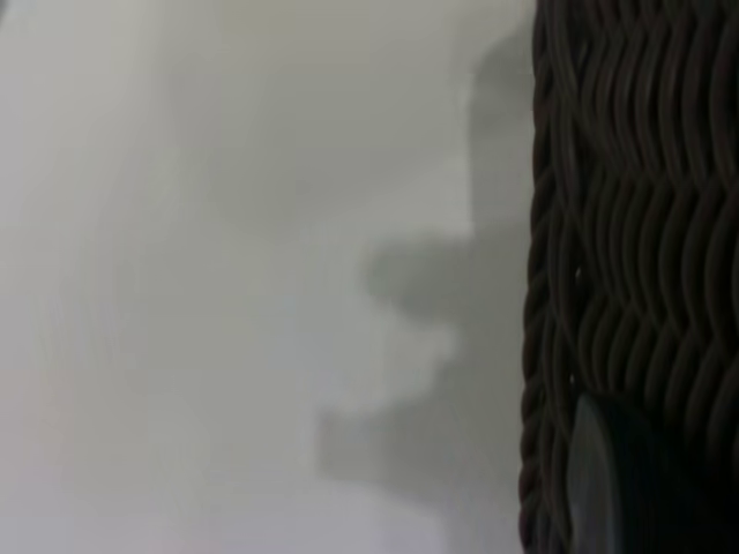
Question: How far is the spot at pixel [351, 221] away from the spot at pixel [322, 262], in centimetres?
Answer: 2 cm

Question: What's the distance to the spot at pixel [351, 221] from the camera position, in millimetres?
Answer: 288 mm

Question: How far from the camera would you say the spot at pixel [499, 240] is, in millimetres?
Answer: 278 mm

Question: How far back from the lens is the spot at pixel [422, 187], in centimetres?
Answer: 28 cm

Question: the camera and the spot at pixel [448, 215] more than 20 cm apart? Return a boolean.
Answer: true

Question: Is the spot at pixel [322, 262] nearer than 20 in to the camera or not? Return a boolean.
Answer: true

